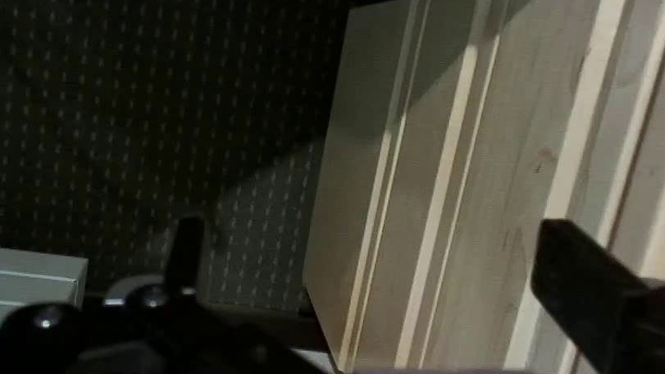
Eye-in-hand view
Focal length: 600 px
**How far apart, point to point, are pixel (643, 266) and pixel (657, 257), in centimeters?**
approximately 0.6 centimeters

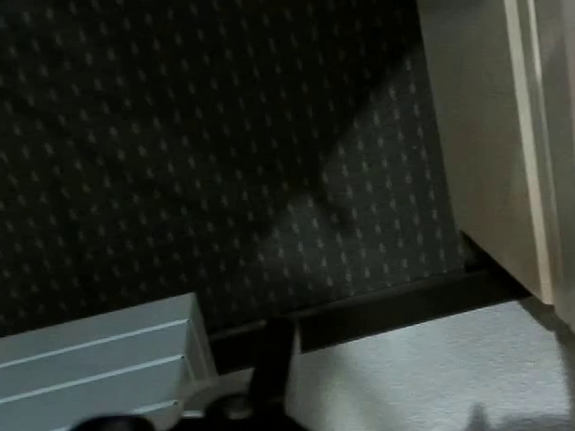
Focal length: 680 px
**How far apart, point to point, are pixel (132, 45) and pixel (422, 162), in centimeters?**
approximately 35.9 centimeters

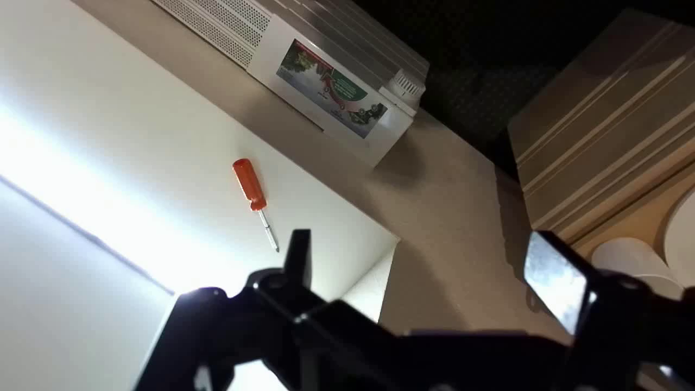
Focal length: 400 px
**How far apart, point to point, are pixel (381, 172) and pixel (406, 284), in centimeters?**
approximately 27.5 centimeters

